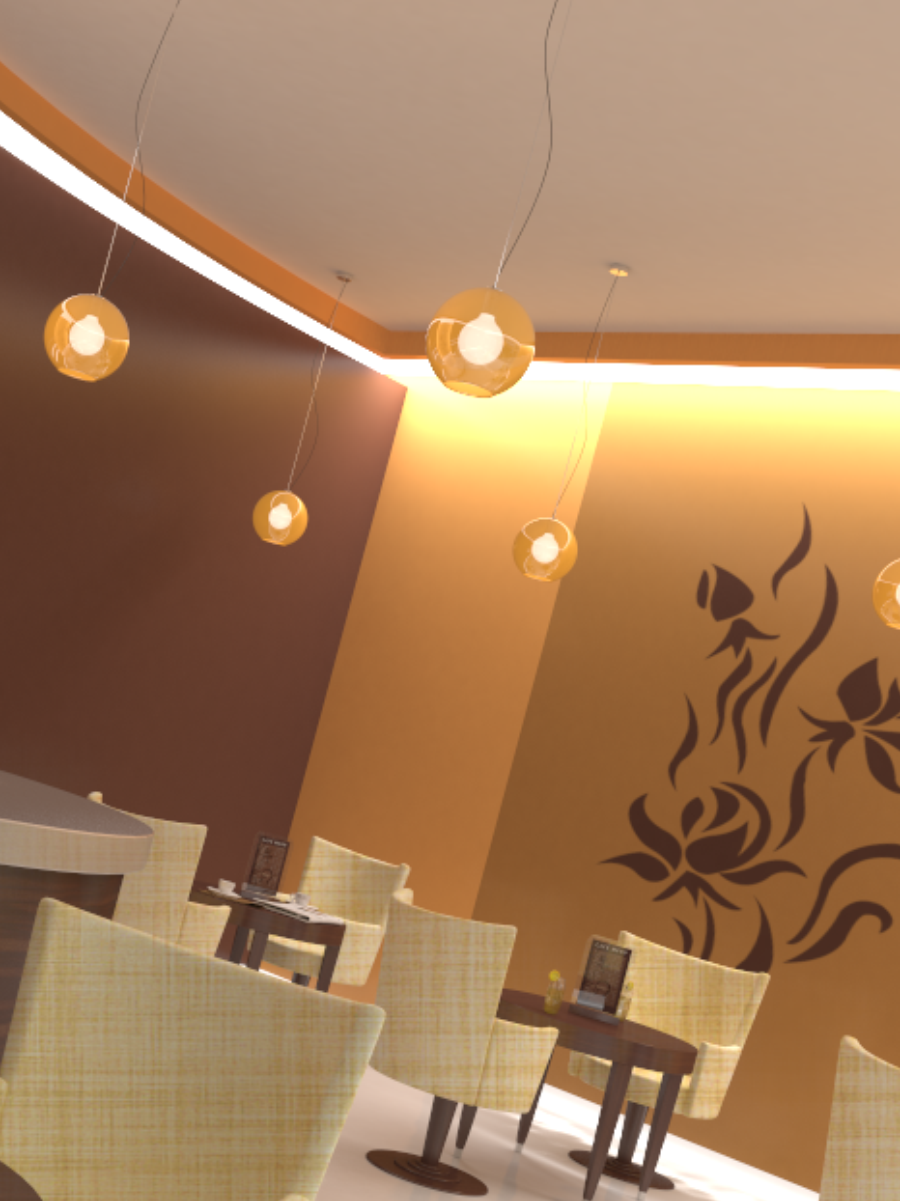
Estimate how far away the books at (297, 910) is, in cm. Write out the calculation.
Endpoints: (251, 900), (344, 922)
Physical size ~ 45.2 cm
Size in pixels = sqrt((344 - 251)**2 + (922 - 900)**2) = 96 px
Focal length ~ 1710 px
Distance from the camera = focal length * physical size / size in pixels = 1710 * 45.2 / 96 = 805.1 cm
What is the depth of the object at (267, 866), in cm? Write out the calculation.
Endpoints: (272, 836), (256, 899)
Physical size ~ 31.8 cm
Size in pixels = sqrt((272 - 256)**2 + (899 - 836)**2) = 65 px
Distance from the camera = focal length * physical size / size in pixels = 1710 * 31.8 / 65 = 836.6 cm
